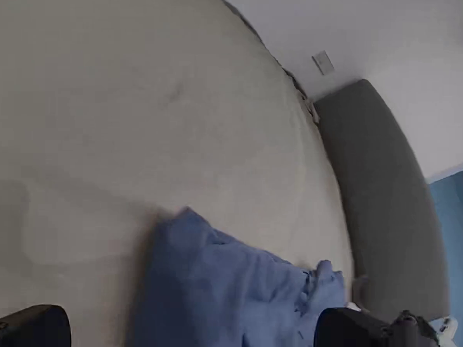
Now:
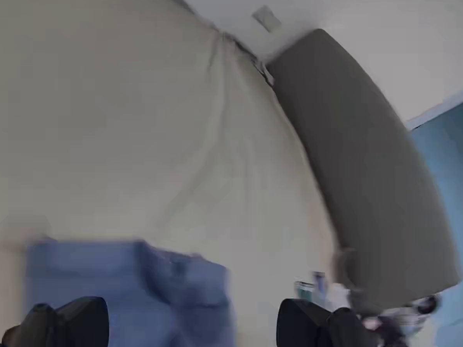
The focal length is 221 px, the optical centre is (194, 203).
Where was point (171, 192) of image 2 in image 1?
[289, 206]
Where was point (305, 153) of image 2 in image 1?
[337, 188]
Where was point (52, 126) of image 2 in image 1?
[225, 122]
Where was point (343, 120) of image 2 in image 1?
[375, 167]
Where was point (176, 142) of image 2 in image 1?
[285, 163]
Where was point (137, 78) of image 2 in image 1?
[257, 96]
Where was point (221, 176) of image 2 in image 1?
[306, 199]
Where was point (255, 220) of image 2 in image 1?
[321, 239]
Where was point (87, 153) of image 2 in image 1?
[249, 157]
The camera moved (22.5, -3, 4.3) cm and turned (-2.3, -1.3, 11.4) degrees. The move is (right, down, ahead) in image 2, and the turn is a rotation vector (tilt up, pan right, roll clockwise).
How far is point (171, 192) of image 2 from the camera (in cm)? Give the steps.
Match in image 1: (289, 206)
Lens distortion: too large to triangulate
Depth by eye ≈ 35.2 cm
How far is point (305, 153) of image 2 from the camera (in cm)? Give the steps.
Match in image 1: (337, 188)
Lens distortion: too large to triangulate
Depth by eye ≈ 97.6 cm
